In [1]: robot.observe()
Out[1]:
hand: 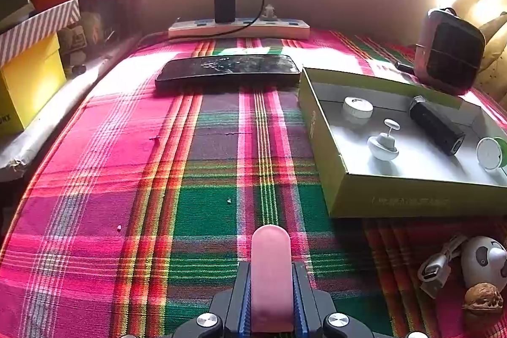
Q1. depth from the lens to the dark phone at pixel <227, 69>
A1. The camera sees the dark phone at pixel <227, 69> at a depth of 0.258m.

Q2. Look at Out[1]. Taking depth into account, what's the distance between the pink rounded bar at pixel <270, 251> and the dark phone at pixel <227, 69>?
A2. Going straight from the pink rounded bar at pixel <270, 251> to the dark phone at pixel <227, 69> covers 0.229m.

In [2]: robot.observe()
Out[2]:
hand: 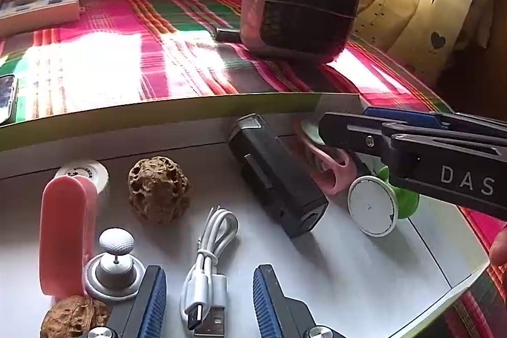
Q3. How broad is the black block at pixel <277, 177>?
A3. The black block at pixel <277, 177> measures 0.028m across.

